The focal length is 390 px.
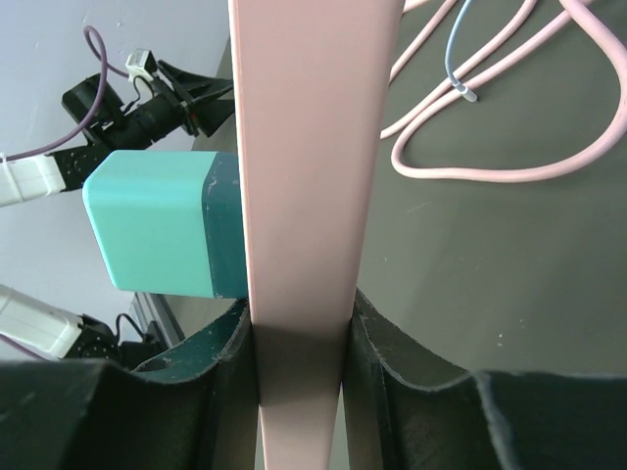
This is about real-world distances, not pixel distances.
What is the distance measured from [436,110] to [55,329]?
0.584 metres

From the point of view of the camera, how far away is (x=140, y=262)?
0.357 ft

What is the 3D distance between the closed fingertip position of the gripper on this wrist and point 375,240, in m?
0.189

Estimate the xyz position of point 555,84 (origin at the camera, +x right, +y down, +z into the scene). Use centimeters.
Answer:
(15.0, -9.5, 23.4)

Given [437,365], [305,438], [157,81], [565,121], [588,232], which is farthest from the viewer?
[157,81]

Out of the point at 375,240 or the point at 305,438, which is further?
the point at 375,240

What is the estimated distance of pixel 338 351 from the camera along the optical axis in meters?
0.083

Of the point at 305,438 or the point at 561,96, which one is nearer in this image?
the point at 305,438

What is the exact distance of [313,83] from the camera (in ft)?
0.213

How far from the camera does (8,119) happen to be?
0.725m

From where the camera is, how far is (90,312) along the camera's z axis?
2.939 feet

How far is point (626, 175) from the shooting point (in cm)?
19.5

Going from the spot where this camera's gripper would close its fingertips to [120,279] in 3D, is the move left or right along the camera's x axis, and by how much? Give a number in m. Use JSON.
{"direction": "left", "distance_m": 0.053}

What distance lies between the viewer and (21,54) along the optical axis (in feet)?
2.322

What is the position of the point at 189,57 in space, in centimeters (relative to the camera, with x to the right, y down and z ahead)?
(-27.6, -40.3, 84.7)

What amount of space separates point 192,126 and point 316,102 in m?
0.597

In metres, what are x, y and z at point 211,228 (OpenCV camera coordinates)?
(-0.028, -0.003, 0.105)

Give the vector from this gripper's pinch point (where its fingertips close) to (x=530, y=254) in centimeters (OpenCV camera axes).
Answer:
(13.1, -1.1, 7.4)

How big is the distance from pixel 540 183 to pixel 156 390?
0.822 ft

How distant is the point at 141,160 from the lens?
11.0cm

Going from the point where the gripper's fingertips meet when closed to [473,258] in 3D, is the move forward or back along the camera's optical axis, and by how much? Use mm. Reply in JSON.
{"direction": "forward", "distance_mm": 102}

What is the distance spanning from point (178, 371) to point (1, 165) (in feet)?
1.909

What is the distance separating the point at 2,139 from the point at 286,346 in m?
0.899

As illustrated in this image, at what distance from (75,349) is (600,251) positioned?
64.3cm

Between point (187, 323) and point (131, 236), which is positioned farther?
point (187, 323)

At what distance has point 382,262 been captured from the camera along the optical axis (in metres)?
0.316

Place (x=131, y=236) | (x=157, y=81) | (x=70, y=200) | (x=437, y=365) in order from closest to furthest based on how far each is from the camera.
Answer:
(x=437, y=365)
(x=131, y=236)
(x=157, y=81)
(x=70, y=200)
